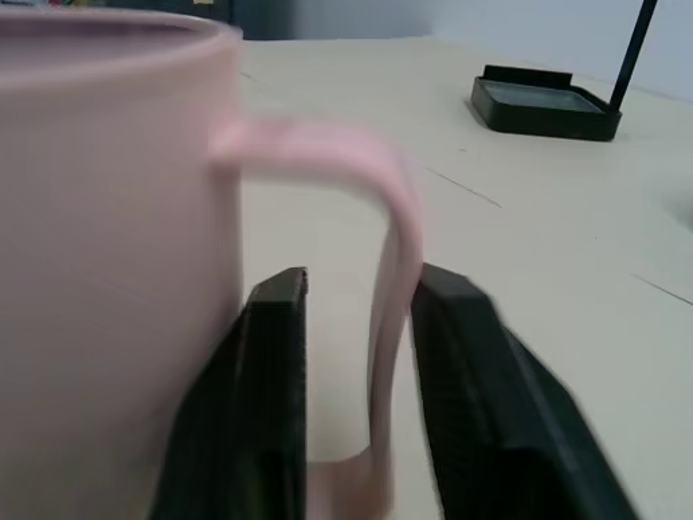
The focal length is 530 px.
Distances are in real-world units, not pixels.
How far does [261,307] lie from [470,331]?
0.028m

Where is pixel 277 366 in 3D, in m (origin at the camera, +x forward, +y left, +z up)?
(0.065, 0.009, -0.013)

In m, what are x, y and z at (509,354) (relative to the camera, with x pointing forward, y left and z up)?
(0.067, -0.020, -0.012)

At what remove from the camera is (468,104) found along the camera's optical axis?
1.612 ft

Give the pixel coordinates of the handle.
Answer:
[388, 278]

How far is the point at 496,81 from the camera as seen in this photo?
0.496 m

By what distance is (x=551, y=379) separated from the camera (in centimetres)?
6.5

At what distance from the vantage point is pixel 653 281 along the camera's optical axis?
0.767ft

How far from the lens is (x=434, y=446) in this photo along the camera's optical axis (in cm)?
7.2

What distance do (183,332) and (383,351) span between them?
0.109 ft

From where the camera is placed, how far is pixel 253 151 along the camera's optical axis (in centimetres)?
7.4

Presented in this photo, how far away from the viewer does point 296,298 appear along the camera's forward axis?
0.236ft

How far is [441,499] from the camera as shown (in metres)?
0.066
